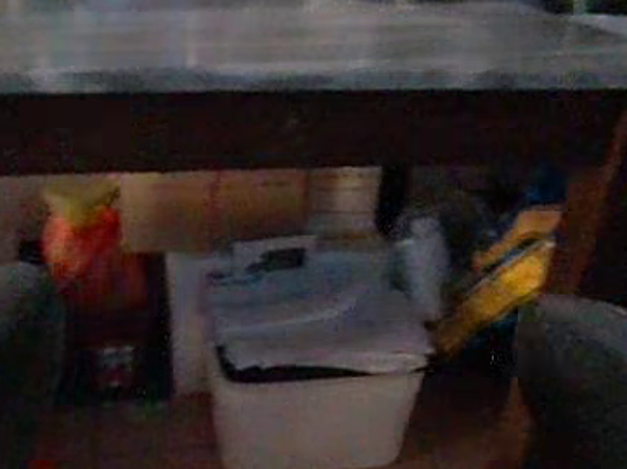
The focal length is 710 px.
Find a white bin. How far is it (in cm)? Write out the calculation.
Position in the image: (310, 386)
Opposite edges: (211, 412), (404, 433)
Apparent size = √((404 − 211)² + (433 − 412)²) = 194 px
Physical size ≈ 30.7 cm
Depth = focal length × physical size ÷ apparent size = 710 × 30.7 ÷ 194 = 112.4 cm
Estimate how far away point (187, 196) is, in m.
1.089
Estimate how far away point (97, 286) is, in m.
1.197
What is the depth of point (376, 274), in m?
1.146
